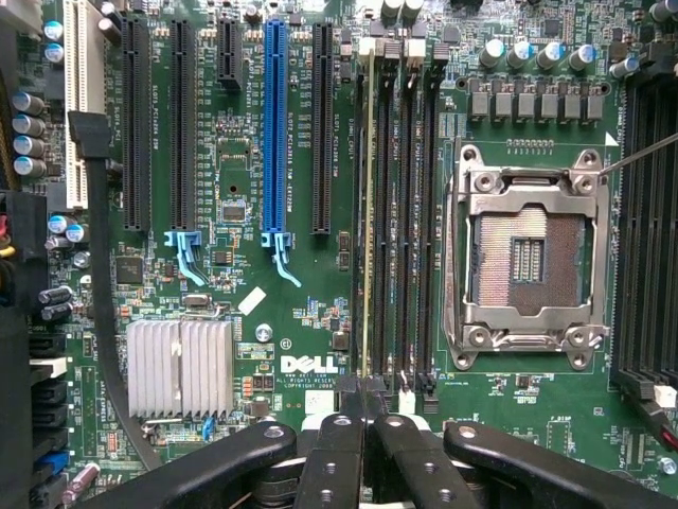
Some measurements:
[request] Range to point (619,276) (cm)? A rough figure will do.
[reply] approximately 19 centimetres
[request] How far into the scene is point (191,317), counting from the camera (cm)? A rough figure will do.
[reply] approximately 19 centimetres
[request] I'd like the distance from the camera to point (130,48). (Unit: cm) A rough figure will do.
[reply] approximately 18 centimetres
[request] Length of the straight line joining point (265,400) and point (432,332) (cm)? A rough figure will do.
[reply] approximately 8 centimetres
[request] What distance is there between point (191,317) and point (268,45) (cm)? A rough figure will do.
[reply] approximately 12 centimetres
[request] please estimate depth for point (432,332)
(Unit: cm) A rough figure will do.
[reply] approximately 19 centimetres
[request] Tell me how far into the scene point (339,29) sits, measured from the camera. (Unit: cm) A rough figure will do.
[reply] approximately 19 centimetres
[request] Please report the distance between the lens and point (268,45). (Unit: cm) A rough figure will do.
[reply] approximately 18 centimetres
